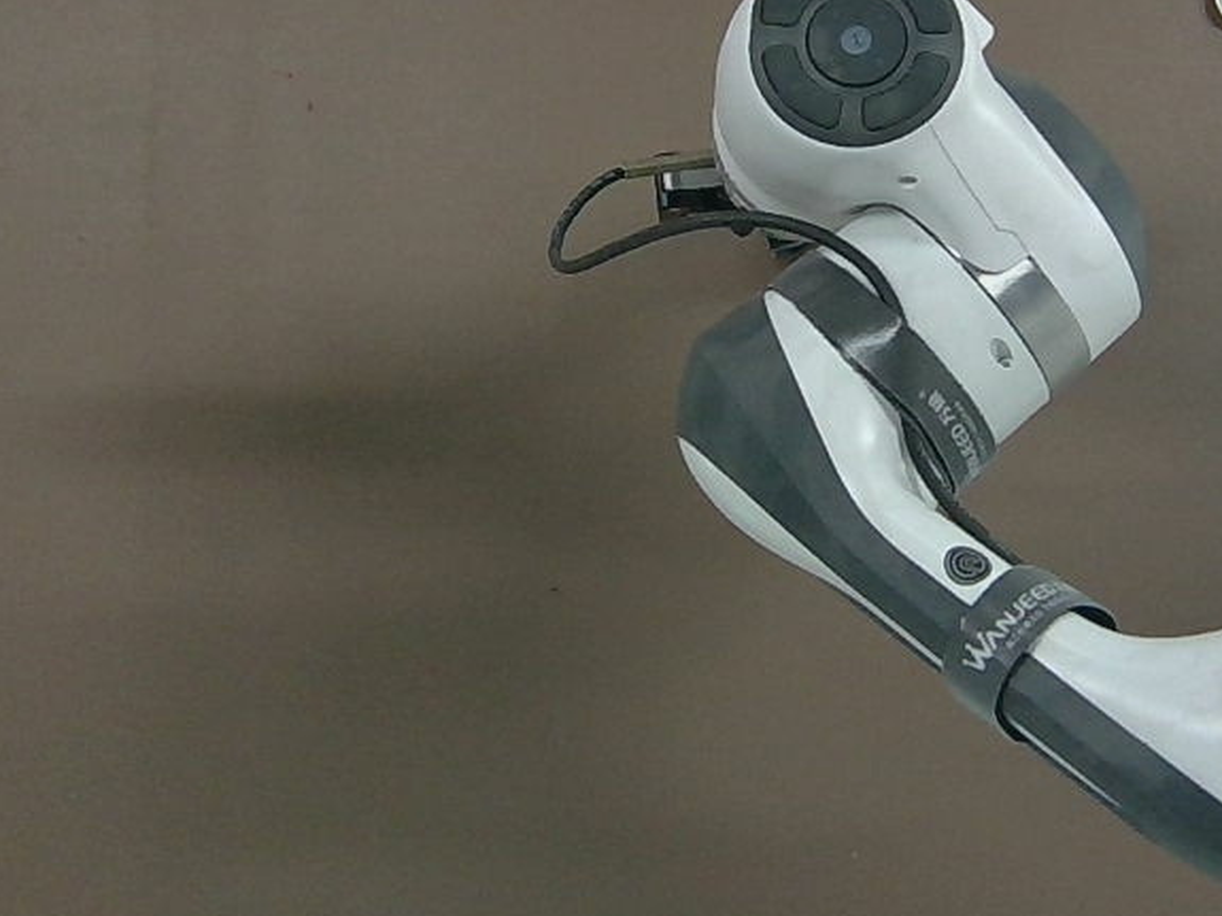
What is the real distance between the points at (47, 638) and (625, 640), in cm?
32.6
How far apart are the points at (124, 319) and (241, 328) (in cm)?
6.6
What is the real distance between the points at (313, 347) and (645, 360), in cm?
19.3
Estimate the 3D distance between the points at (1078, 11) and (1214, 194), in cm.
13.5
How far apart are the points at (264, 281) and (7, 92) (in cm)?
18.7
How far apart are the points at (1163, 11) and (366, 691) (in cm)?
61.2
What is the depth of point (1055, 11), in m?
0.870
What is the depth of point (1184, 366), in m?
0.848
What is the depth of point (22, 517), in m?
0.836
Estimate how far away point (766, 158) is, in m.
0.491
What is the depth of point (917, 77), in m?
0.457
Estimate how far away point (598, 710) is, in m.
0.836
